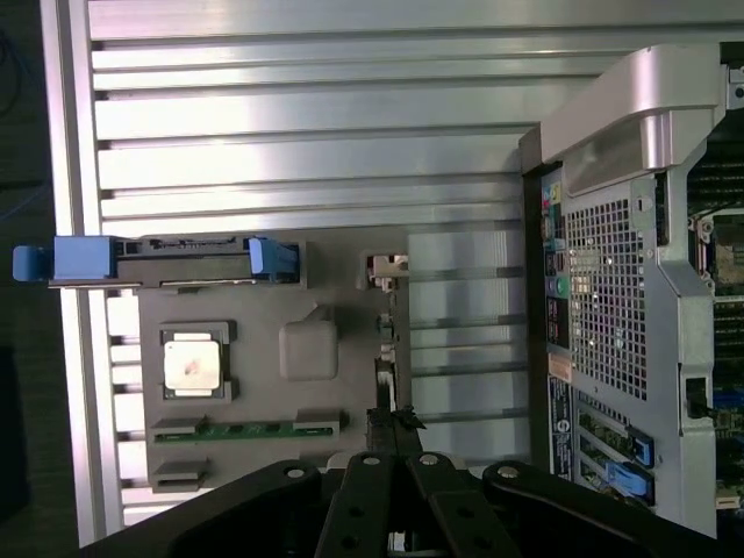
To pick up the square silver processor chip, how wide is it across? ~4.4 cm
Say the depth of the square silver processor chip. ~35.6 cm
